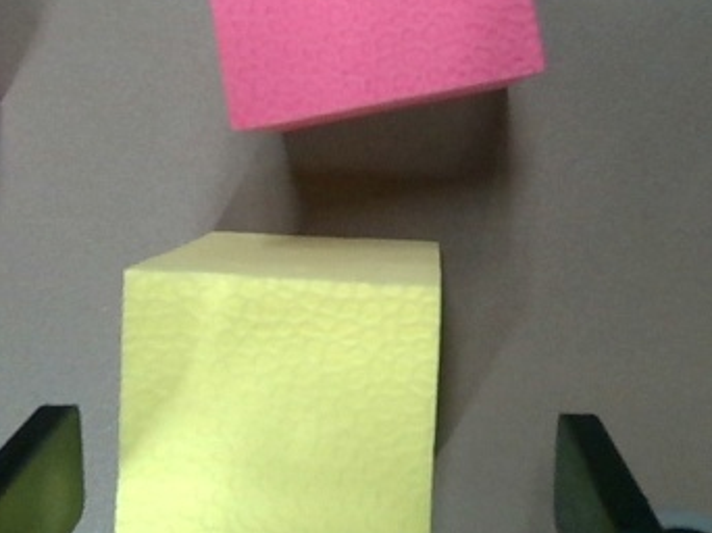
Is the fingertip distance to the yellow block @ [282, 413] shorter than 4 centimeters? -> Yes
